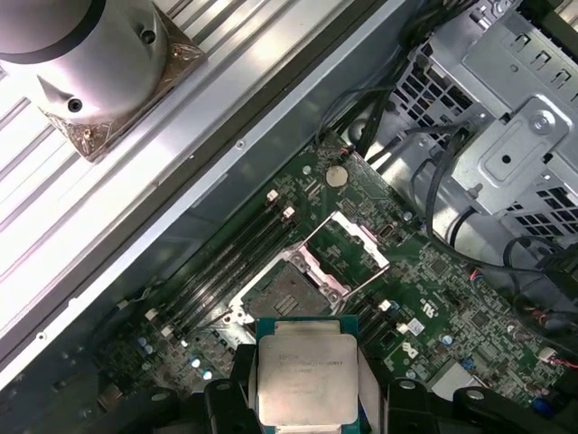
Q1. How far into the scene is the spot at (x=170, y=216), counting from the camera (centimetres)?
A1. 18.0 centimetres or so.

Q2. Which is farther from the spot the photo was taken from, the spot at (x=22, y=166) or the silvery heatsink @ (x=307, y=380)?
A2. The spot at (x=22, y=166) is deeper.

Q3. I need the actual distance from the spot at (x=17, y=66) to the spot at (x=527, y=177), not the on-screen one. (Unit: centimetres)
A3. Straight line: 38.2 centimetres.

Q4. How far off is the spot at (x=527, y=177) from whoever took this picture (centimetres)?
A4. 24.5 centimetres.

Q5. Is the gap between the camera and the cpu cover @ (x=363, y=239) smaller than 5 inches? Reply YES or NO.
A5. NO

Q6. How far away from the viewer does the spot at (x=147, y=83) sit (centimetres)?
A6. Looks like 34.1 centimetres.

